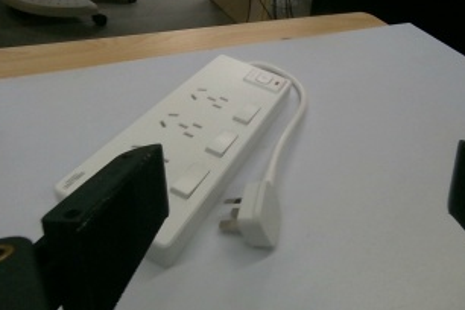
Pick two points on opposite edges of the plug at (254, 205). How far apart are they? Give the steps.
True span ≈ 3.9 cm
Endpoints: (246, 241), (261, 182)
Apparent span = √((261 - 246)² + (241 - 182)²) = 61 px
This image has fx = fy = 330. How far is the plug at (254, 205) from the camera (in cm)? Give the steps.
Depth = focal length × true span / apparent span = 330 × 3.9 / 61 = 21.1 cm
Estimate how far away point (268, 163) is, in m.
0.287
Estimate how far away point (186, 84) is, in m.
0.306
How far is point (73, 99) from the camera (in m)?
0.302
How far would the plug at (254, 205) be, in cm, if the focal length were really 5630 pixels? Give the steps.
Depth = focal length × true span / apparent span = 5630 × 3.9 / 61 = 360.0 cm
